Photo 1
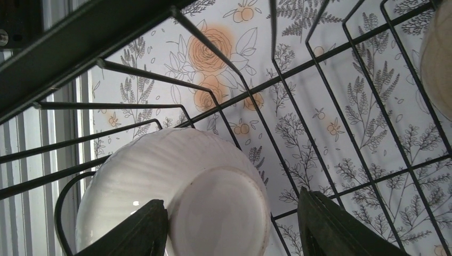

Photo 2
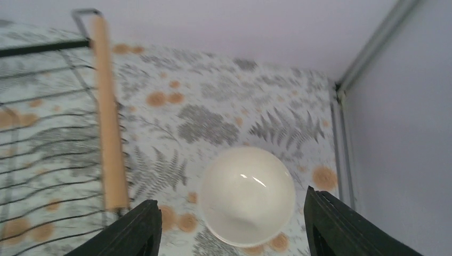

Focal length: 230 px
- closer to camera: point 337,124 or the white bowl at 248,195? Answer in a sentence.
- The white bowl at 248,195 sits closer.
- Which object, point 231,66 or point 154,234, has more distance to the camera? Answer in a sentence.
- It's point 231,66.
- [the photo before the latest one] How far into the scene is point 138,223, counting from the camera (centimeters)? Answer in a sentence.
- That's 6.7 centimeters.
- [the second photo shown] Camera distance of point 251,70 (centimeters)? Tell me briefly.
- 53.7 centimeters, roughly.
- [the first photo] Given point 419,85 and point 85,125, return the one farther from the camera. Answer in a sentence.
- The more distant is point 85,125.
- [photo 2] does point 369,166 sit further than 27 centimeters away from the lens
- yes
